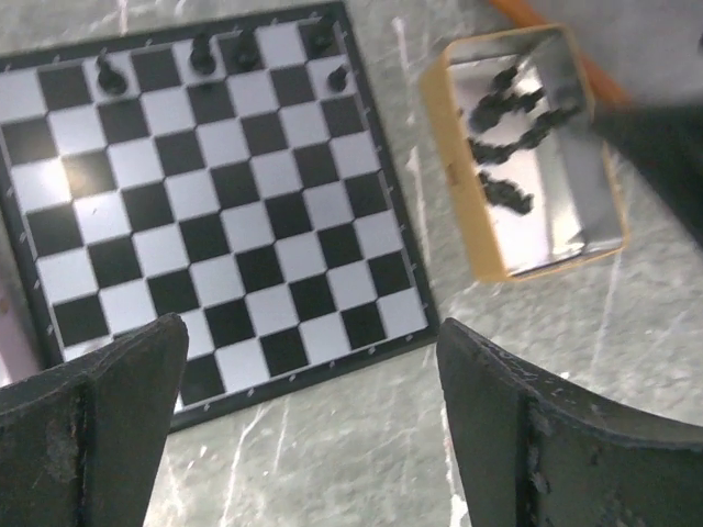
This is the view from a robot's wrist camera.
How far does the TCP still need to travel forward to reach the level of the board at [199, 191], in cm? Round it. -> 18cm
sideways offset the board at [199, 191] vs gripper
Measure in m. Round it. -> left 0.09m
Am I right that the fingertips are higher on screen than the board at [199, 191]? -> no
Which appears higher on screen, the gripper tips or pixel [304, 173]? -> pixel [304, 173]
